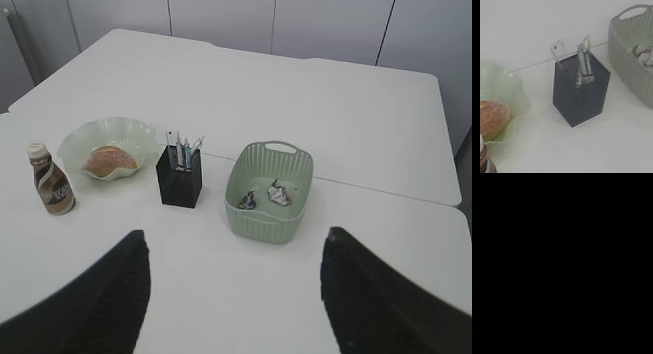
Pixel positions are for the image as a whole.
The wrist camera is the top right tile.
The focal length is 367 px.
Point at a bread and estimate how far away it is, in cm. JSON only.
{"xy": [486, 120], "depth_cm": 60.8}
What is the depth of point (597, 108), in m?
0.688
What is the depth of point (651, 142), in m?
0.668
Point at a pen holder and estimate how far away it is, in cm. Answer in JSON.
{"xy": [582, 91], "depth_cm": 62.3}
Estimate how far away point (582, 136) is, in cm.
67.4
